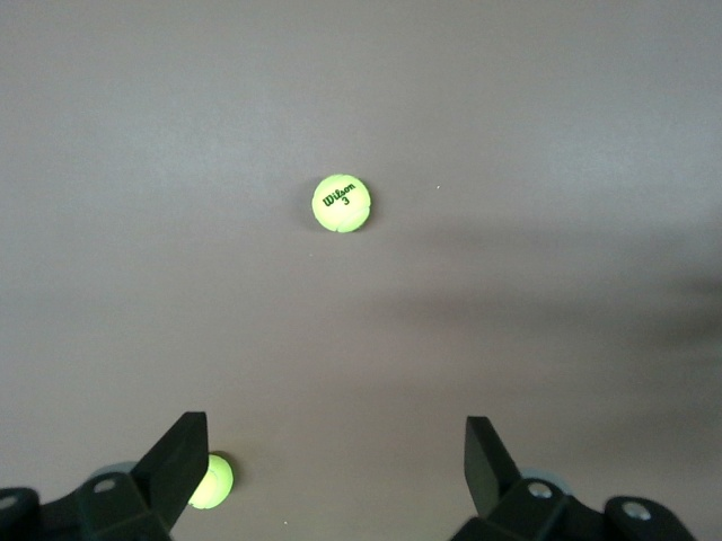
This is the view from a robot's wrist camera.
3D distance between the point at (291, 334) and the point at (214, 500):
10 in.
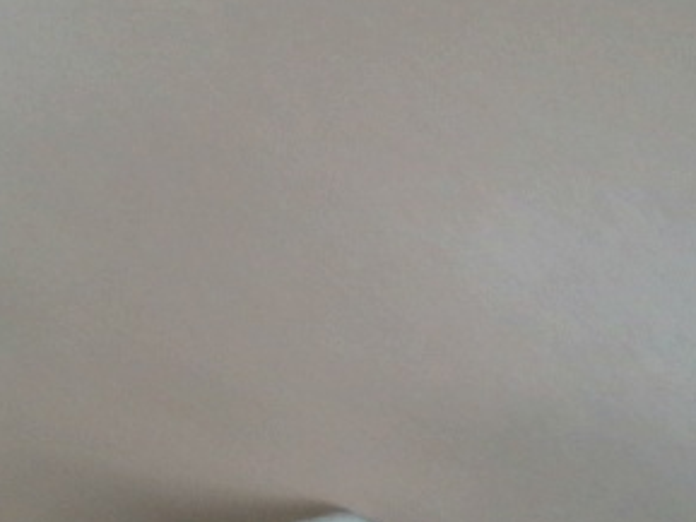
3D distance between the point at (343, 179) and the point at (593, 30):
6 in.
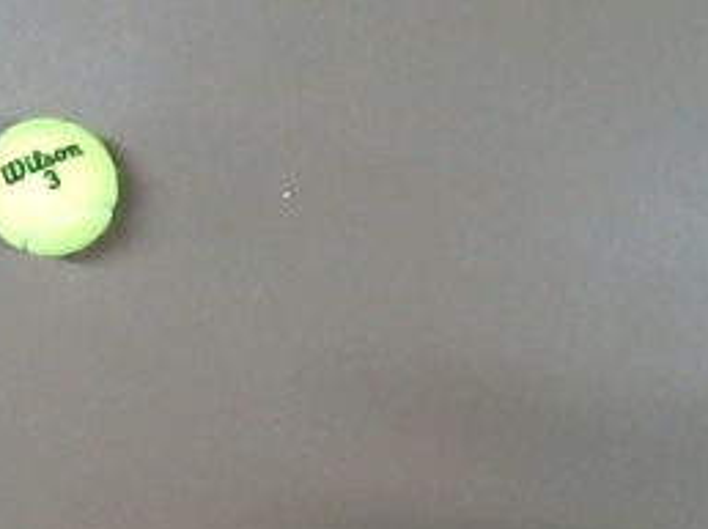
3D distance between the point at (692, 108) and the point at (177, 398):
13 in.
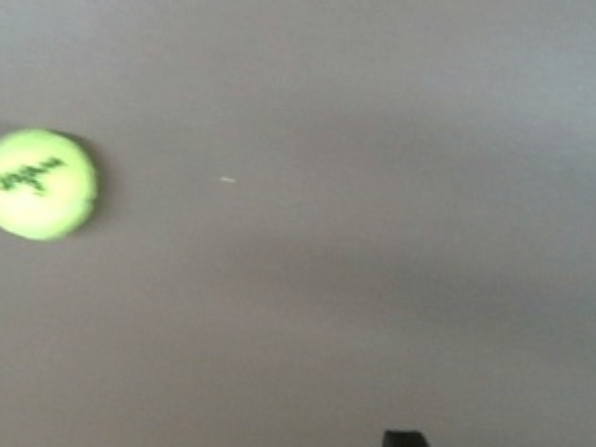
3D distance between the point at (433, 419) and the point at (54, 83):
14 in.
